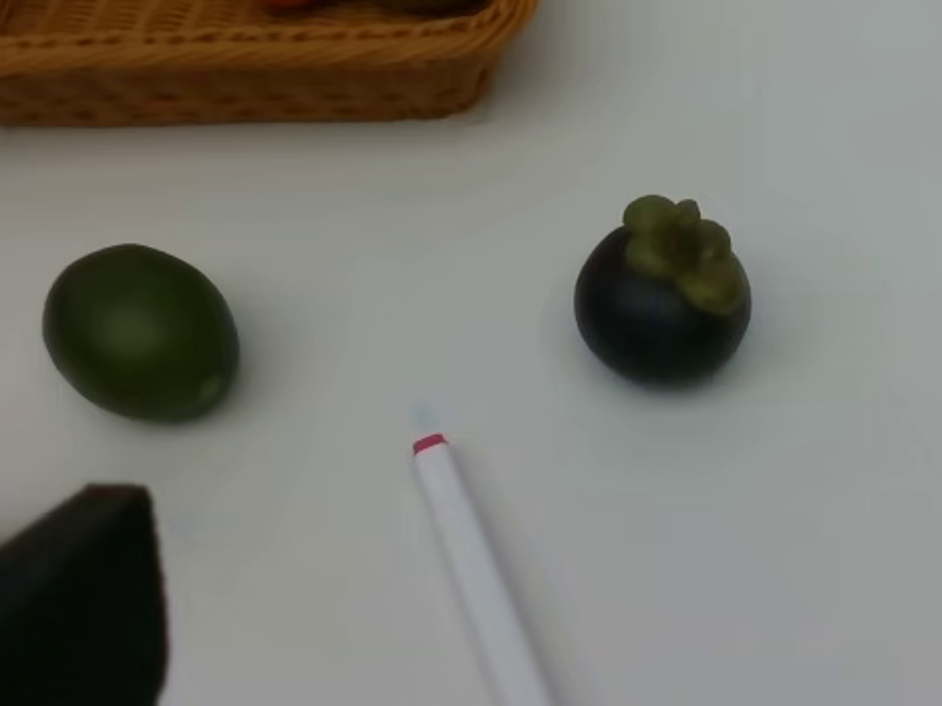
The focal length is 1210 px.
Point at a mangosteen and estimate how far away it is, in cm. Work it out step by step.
Pixel: (665, 294)
Endpoints: (612, 369), (720, 226)
Size in the image = sqrt((720 - 612)^2 + (369 - 226)^2) = 179 px
True size ≈ 6.2 cm
Distance = focal length * true size / size in the image = 1210 * 6.2 / 179 = 41.9 cm
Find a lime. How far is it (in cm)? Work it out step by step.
Pixel: (143, 328)
Endpoints: (116, 414), (169, 253)
Size in the image = sqrt((169 - 116)^2 + (414 - 253)^2) = 169 px
True size ≈ 5.7 cm
Distance = focal length * true size / size in the image = 1210 * 5.7 / 169 = 40.8 cm
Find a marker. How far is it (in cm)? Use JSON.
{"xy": [476, 544], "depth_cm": 38.7}
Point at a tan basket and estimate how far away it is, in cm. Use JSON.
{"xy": [242, 75], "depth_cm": 50.3}
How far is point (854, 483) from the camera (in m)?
0.408
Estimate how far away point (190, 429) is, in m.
0.439
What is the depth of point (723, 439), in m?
0.422
